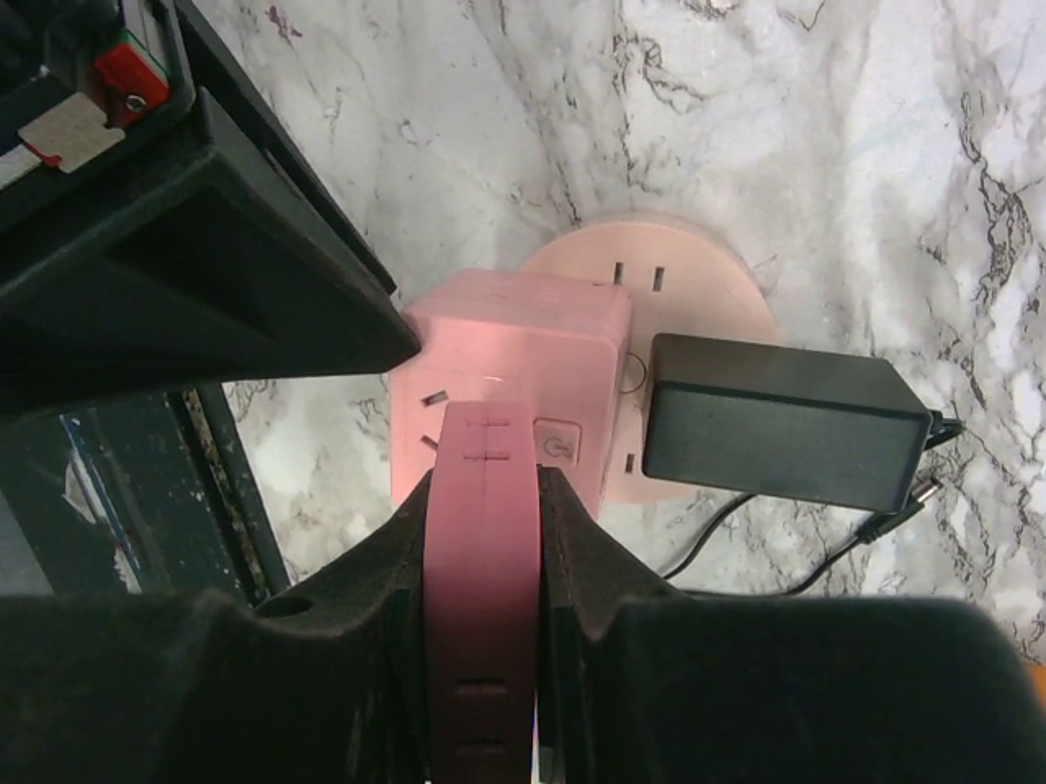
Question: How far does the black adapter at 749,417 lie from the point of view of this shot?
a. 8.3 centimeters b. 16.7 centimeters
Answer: b

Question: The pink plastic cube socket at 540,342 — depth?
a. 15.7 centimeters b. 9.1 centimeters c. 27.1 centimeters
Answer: a

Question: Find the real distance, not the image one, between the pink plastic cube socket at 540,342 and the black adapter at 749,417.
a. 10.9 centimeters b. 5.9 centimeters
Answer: b

